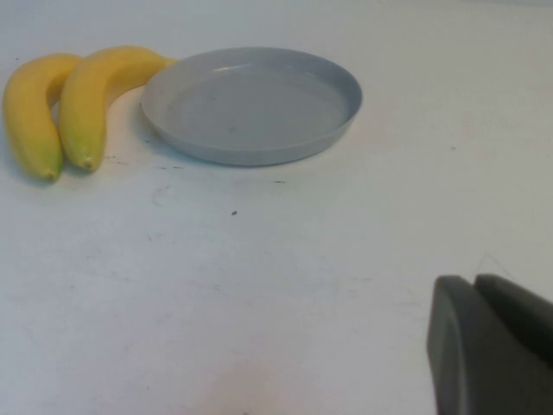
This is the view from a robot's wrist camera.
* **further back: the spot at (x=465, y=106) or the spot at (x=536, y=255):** The spot at (x=465, y=106)
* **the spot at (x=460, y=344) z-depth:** 8.7 cm
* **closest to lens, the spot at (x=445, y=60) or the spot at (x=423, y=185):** The spot at (x=423, y=185)
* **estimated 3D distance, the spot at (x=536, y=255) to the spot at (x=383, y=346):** 12.7 cm
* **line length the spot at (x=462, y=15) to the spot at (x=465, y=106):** 24.0 cm
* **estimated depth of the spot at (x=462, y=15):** 65.6 cm
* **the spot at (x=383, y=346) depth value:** 28.0 cm
